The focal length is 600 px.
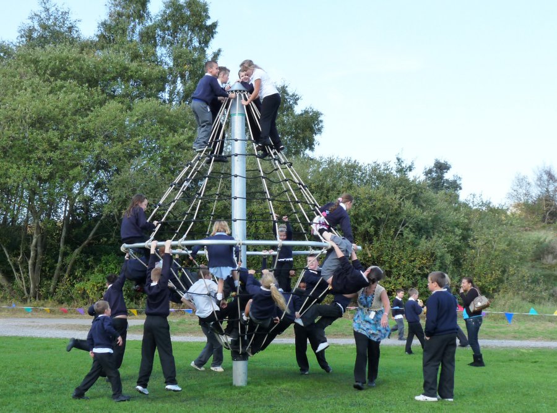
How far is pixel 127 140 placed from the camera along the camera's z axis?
76.2 ft

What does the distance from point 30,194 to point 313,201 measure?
55.5ft

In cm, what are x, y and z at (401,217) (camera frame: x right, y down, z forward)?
(488, 45, 2394)

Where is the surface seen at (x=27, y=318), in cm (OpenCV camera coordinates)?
(-875, 392, 2100)

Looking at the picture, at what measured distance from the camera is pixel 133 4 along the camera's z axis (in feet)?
108

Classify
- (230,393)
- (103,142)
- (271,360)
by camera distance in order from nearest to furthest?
(230,393), (271,360), (103,142)

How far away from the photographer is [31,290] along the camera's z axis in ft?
80.1

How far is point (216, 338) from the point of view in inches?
352

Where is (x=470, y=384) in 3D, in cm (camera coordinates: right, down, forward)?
(284, 263, 891)

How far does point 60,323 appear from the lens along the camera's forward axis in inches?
762

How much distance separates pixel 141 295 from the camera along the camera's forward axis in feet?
79.7

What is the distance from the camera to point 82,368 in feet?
32.5

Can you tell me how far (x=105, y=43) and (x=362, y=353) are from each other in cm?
2898

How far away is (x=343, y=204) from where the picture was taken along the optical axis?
8.66 metres

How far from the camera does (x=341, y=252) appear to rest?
7871 mm

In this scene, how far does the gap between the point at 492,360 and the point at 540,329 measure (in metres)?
7.82

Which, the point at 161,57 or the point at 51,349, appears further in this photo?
the point at 161,57

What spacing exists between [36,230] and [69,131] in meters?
4.64

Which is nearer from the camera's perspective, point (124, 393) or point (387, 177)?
point (124, 393)

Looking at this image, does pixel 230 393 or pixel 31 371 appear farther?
pixel 31 371

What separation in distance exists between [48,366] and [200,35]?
26.3 metres

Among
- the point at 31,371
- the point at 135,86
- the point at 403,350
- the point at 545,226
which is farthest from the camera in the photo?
the point at 545,226

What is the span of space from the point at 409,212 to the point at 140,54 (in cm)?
1637
